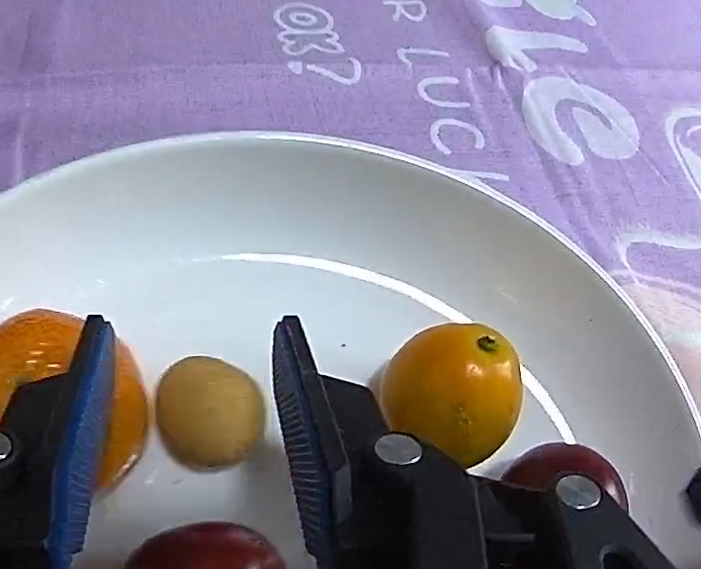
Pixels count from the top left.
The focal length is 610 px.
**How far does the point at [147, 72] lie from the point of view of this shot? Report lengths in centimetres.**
23.0

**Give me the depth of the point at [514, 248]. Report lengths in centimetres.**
17.9

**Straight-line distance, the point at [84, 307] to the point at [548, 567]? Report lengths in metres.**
0.141

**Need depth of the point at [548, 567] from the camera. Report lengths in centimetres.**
6.9

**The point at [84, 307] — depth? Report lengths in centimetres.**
16.2

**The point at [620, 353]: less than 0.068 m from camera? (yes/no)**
no

